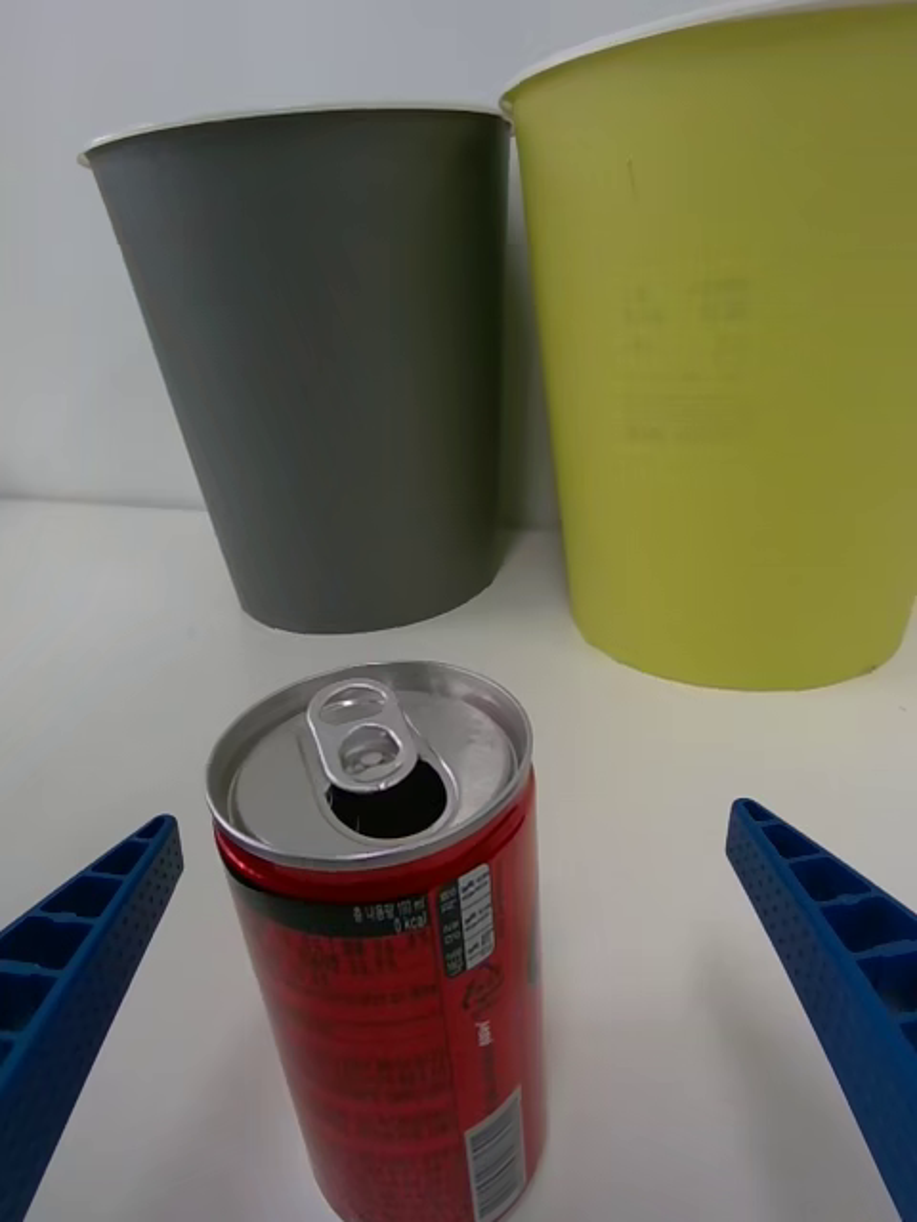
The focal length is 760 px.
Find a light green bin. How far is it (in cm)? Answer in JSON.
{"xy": [736, 363], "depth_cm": 24.8}
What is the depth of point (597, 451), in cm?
29.8
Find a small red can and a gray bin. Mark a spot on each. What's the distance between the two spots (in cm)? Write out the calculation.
Small red can: pixel (390, 934), depth ≈ 10.4 cm
Gray bin: pixel (323, 354), depth ≈ 31.8 cm
Difference in the image plane ≈ 16.2 cm
Depth difference = 31.8 - 10.4 = 21.4 cm
Total distance = √(difference in the image plane² + depth difference²) = √(16.2² + 21.4²) = 26.8 cm
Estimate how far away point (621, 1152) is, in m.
0.16
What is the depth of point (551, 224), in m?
0.27
